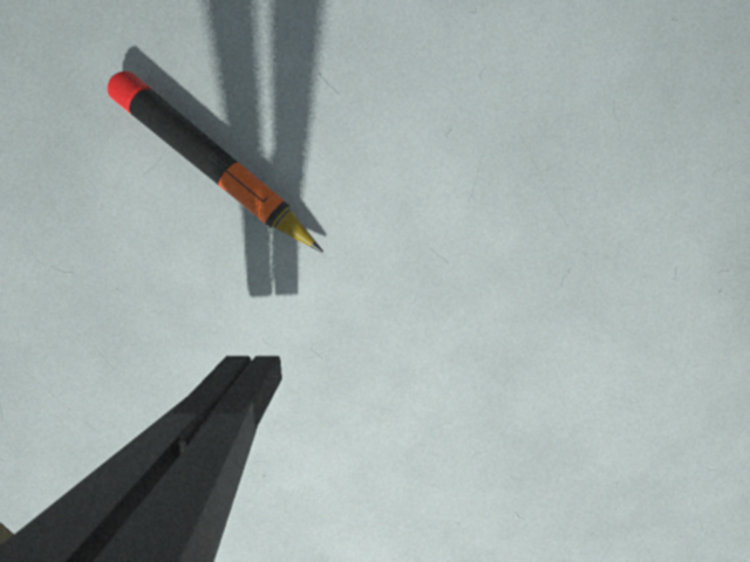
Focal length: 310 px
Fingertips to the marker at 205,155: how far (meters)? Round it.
My estimate: 0.08 m.

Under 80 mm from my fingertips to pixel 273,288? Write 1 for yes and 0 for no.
1

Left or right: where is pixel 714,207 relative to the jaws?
The answer is right.

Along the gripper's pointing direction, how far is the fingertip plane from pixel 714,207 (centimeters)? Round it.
Still 3 cm.

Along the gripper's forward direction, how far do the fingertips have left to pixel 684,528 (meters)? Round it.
About 0.04 m.

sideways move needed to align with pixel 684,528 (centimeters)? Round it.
Something like 23 cm right.

